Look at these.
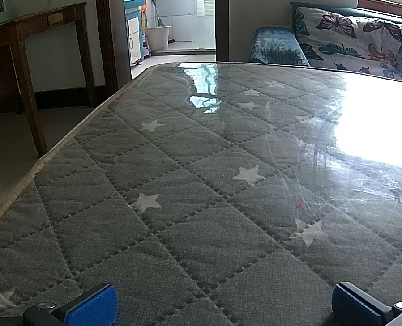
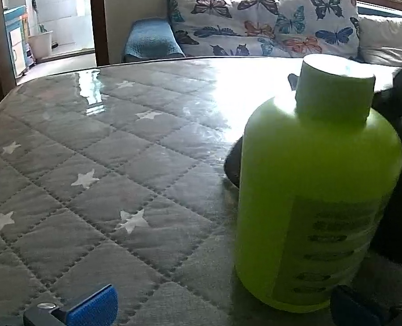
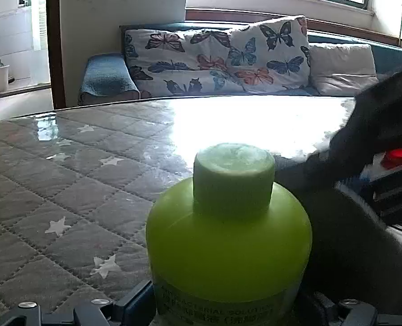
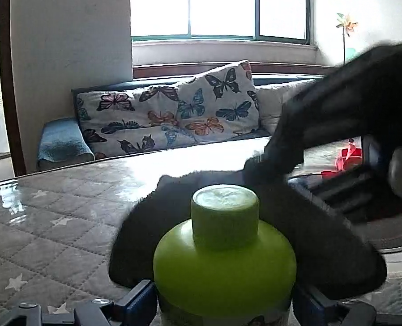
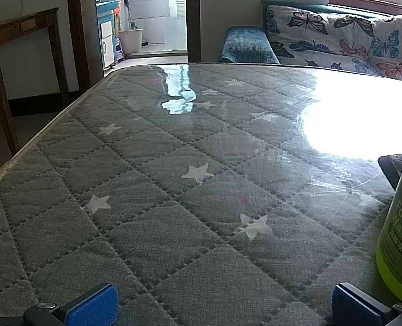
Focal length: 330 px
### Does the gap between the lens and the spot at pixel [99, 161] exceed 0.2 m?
Yes

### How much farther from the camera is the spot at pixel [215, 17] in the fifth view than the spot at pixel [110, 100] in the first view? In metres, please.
1.549 m

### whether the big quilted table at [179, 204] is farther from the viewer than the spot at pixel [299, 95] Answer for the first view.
No

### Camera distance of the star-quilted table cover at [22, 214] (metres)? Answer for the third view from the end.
0.276 m

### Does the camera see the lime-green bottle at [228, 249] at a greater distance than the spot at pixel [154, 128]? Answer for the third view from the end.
No

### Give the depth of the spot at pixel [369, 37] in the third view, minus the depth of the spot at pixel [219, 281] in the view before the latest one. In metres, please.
2.566 m

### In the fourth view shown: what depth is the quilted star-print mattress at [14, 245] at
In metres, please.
0.333 m

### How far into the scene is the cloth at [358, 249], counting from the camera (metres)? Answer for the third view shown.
0.143 m

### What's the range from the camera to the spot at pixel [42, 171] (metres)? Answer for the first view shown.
0.260 m

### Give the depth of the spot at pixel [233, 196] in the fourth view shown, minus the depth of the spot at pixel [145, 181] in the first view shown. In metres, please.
-0.125 m

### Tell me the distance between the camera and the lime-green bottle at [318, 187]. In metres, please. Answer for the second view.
0.105 m

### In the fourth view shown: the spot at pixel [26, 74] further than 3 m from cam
No

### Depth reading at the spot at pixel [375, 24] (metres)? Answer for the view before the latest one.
2.515 m

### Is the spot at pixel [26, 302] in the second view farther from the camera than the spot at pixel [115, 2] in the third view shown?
No

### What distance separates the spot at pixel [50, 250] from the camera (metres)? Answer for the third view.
0.236 m

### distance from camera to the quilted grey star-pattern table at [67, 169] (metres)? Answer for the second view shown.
0.273 m

